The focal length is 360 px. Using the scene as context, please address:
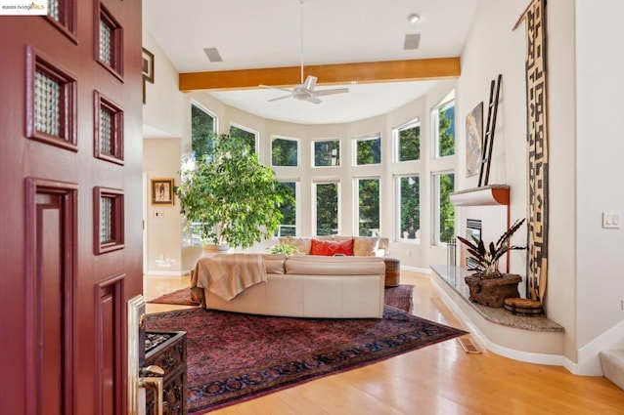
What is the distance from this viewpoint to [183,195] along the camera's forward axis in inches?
261

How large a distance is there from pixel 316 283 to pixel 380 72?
391cm

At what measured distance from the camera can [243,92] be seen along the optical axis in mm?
7352

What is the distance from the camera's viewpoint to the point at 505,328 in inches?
122

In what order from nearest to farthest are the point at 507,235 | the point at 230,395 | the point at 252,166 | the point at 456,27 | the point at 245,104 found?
the point at 230,395 → the point at 507,235 → the point at 456,27 → the point at 252,166 → the point at 245,104

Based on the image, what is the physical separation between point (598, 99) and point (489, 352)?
2.25 meters

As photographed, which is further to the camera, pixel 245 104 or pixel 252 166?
pixel 245 104

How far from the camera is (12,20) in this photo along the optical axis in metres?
0.42

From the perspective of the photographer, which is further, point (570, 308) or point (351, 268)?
point (351, 268)

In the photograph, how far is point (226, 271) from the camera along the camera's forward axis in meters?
4.25

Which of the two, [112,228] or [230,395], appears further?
[230,395]

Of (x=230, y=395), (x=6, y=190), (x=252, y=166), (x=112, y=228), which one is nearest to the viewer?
(x=6, y=190)

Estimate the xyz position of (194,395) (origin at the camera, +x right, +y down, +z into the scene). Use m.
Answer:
(-0.80, 1.29, 2.47)

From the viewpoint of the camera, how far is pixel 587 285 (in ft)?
9.05

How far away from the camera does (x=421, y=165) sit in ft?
25.0

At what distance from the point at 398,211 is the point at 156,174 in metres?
5.21

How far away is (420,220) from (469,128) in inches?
107

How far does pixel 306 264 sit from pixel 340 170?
18.0 ft

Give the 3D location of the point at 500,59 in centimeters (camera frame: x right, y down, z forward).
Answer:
(222, -175, 427)

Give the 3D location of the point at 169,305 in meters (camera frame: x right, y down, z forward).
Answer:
(-1.91, 1.32, 4.87)

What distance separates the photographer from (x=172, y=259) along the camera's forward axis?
6822 millimetres

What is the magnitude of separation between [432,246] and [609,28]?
4.92 m

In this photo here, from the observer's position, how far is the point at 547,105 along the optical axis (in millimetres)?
3118
